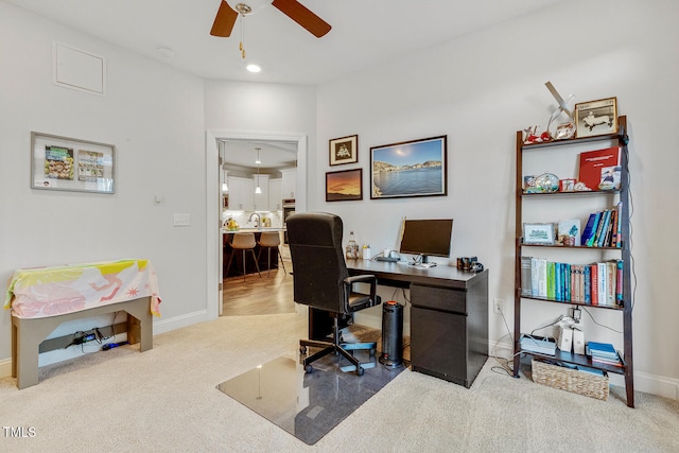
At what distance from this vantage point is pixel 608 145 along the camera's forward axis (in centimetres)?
208

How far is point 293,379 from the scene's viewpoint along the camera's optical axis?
85.4 inches

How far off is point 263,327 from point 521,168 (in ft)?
9.05

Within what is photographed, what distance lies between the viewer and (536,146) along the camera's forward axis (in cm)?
223

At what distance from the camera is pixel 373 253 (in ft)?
10.6

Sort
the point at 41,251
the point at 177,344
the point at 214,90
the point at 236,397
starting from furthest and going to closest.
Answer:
the point at 214,90 > the point at 177,344 > the point at 41,251 > the point at 236,397

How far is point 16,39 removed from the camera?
2.27 meters

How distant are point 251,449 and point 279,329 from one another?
5.60 ft

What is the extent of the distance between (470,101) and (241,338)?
2948mm

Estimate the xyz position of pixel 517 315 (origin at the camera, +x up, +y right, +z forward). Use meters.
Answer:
(-0.63, 1.27, 2.22)

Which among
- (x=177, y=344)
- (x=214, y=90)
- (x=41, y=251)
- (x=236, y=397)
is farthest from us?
(x=214, y=90)

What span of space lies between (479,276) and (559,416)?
906mm

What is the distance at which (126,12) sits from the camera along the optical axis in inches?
92.8

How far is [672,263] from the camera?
1.93 meters

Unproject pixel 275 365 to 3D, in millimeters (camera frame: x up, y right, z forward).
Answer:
(-1059, -489, 2379)

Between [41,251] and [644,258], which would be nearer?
[644,258]

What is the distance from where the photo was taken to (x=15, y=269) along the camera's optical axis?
227cm

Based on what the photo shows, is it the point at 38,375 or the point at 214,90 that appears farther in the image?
the point at 214,90

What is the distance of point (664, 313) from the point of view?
1.96 m

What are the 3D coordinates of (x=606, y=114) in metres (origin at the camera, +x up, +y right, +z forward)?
(0.73, 1.73, 2.02)

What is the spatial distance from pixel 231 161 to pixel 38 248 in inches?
230

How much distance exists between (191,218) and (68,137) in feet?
3.94

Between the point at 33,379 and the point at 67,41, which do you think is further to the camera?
the point at 67,41
